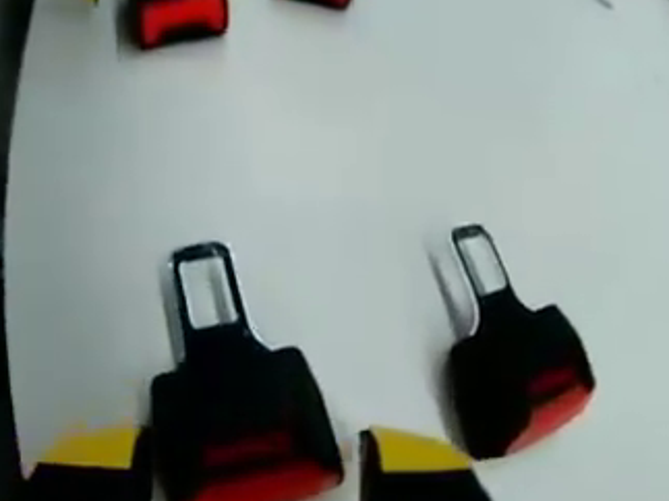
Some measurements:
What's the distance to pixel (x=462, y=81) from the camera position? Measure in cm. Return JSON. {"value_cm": 23.7}
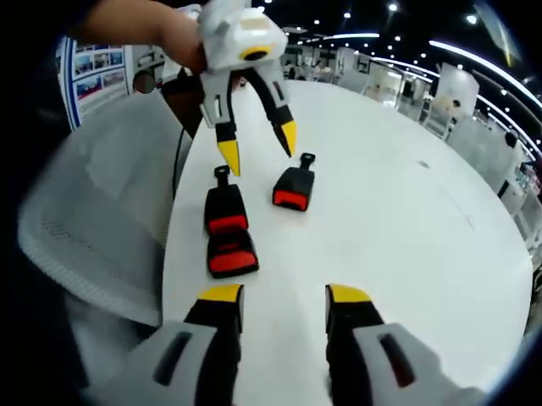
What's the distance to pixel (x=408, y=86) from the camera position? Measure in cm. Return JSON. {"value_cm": 318.6}
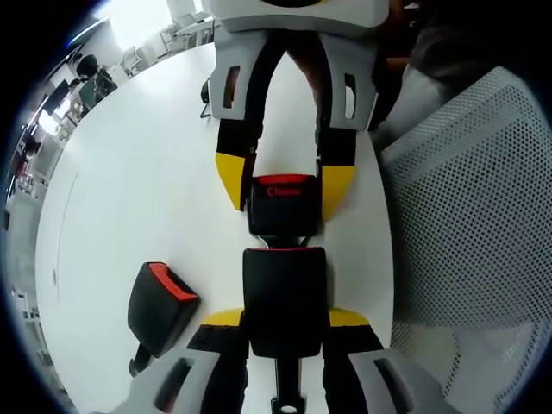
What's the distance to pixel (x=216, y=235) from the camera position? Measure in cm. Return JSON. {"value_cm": 14.1}
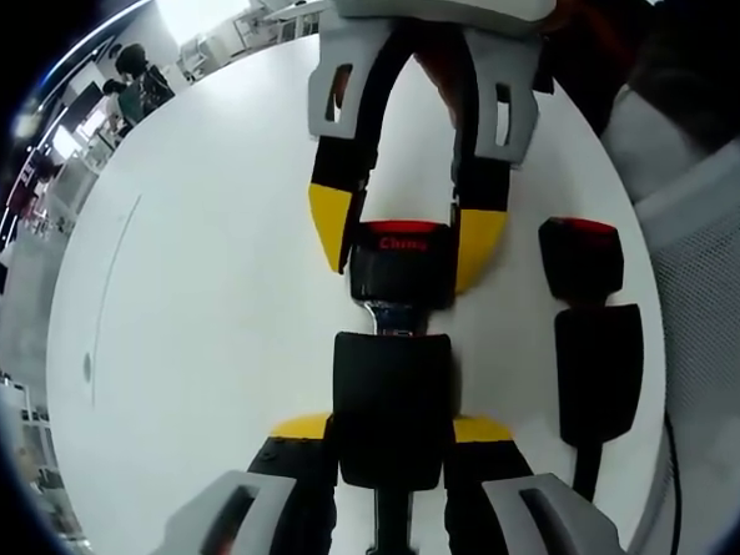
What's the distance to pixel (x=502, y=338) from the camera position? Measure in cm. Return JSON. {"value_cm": 12.2}
